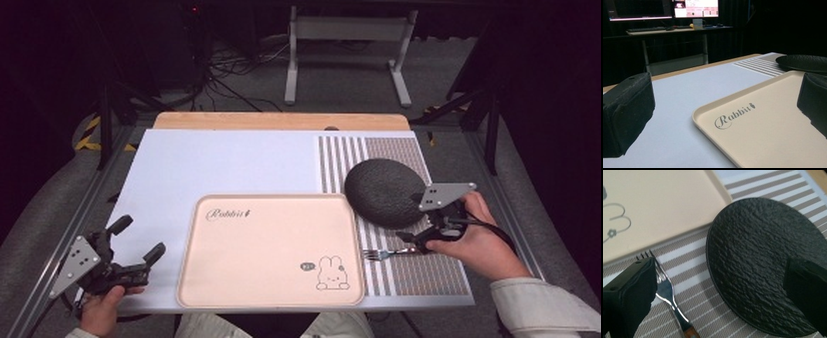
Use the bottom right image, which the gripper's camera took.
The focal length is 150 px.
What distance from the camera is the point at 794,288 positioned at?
0.284 ft

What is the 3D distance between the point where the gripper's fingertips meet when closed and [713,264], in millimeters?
83

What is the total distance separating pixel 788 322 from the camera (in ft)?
0.649

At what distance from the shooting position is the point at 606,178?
0.221m

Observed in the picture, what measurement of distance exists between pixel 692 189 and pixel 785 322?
0.240m

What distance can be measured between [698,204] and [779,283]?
173 millimetres

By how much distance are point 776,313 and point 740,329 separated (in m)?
0.051

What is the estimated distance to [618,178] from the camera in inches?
8.92

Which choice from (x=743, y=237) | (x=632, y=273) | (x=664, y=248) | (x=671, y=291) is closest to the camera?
(x=632, y=273)

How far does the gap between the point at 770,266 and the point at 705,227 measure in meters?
0.117

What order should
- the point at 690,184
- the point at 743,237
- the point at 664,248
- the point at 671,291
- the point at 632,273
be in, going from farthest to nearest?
the point at 690,184
the point at 743,237
the point at 664,248
the point at 671,291
the point at 632,273

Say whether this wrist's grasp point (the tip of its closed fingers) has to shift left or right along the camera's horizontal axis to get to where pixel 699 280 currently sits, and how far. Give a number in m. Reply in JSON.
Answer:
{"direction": "left", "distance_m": 0.023}

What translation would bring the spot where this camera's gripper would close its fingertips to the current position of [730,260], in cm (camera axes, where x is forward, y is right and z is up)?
(10.1, 1.8, -0.2)

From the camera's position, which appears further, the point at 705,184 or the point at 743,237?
the point at 705,184

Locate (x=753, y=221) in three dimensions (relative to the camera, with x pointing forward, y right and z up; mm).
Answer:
(252, 63, 53)

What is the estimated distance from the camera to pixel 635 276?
6.9 cm

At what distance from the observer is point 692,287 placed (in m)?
0.198

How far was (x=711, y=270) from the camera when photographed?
0.625 ft

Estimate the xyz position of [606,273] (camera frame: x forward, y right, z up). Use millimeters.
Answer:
(176, -132, -24)

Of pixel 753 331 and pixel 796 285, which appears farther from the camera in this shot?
pixel 753 331

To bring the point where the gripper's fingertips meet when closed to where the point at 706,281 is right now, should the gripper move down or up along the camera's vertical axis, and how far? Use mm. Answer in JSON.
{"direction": "down", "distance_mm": 31}

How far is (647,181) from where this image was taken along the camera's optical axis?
238 mm

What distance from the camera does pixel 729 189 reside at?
28.1cm

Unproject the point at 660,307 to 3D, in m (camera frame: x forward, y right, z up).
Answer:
(0.179, -0.066, -0.064)

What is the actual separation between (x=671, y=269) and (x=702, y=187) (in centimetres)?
15.4

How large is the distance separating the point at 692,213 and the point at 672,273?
0.100 metres

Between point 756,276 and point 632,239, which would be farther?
point 756,276
